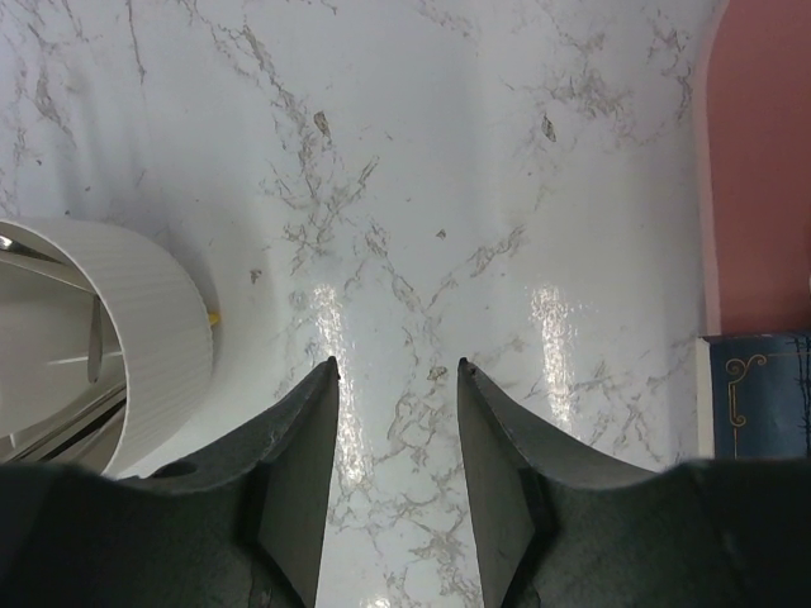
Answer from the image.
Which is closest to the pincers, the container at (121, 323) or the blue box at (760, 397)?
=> The container
